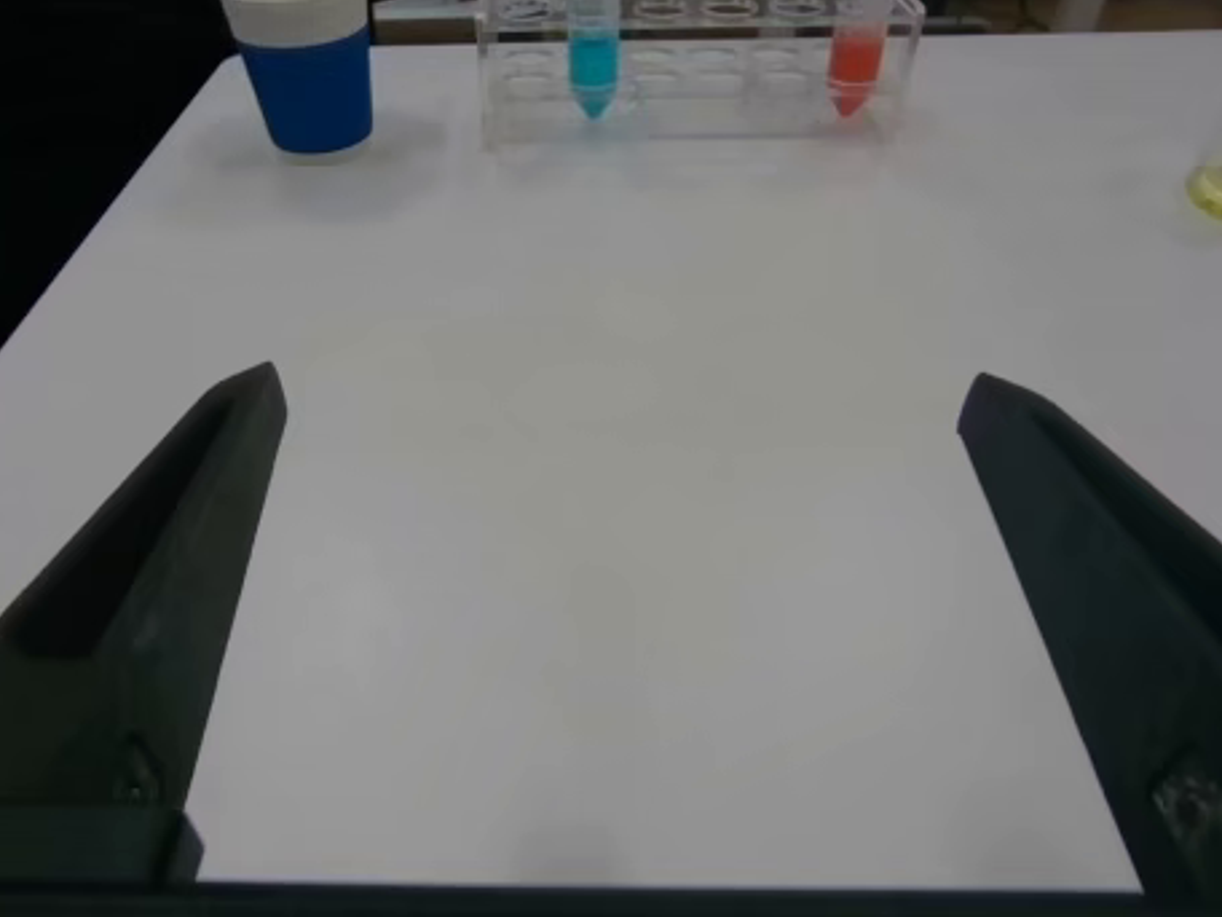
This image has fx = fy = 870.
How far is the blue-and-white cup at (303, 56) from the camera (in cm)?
44.2
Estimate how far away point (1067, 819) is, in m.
0.22
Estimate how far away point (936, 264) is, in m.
0.40
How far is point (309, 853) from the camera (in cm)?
21.7
